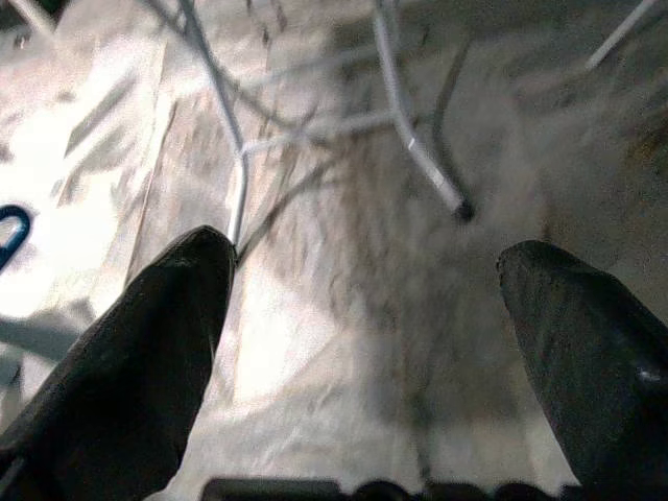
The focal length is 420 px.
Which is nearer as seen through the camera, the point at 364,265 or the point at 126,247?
the point at 364,265

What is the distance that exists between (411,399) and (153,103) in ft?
3.683

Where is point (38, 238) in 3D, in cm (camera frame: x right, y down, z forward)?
(-78.7, -2.5, 112.3)

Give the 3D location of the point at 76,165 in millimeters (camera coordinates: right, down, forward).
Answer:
(-750, -242, 1233)

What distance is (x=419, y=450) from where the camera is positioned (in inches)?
25.70

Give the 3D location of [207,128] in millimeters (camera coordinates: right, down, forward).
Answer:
(-341, -325, 1149)

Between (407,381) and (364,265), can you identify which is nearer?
(407,381)

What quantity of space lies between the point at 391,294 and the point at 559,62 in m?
0.655

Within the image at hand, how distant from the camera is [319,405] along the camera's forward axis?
726 mm

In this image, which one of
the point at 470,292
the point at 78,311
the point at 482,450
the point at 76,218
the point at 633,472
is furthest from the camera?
the point at 76,218

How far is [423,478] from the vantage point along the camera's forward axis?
63.5 centimetres

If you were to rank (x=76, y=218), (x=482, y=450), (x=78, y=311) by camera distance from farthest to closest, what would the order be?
(x=76, y=218) > (x=78, y=311) > (x=482, y=450)

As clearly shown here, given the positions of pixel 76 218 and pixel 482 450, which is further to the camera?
pixel 76 218

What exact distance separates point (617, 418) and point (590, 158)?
0.920m

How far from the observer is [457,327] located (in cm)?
72.4

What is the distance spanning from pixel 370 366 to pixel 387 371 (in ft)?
0.104

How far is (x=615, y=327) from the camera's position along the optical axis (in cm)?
6.4

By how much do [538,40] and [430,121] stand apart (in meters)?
0.328

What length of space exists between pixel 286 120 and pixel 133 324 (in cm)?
107.1

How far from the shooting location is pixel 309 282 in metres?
0.840

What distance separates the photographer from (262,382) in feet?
2.530

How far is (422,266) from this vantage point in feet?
2.601

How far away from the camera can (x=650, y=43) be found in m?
0.891
